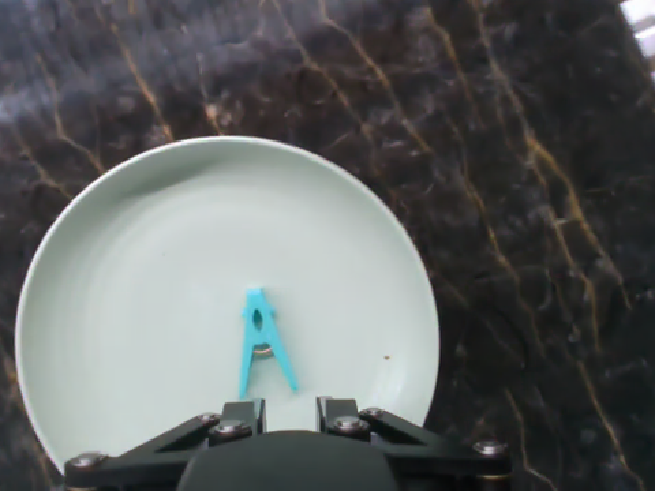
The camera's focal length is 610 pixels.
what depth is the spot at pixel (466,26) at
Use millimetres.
319 millimetres
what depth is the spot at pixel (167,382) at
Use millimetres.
312 millimetres
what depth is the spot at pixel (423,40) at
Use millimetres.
318 millimetres
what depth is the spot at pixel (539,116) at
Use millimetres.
325 millimetres
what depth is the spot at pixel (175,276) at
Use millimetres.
310 millimetres
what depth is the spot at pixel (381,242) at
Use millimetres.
303 millimetres
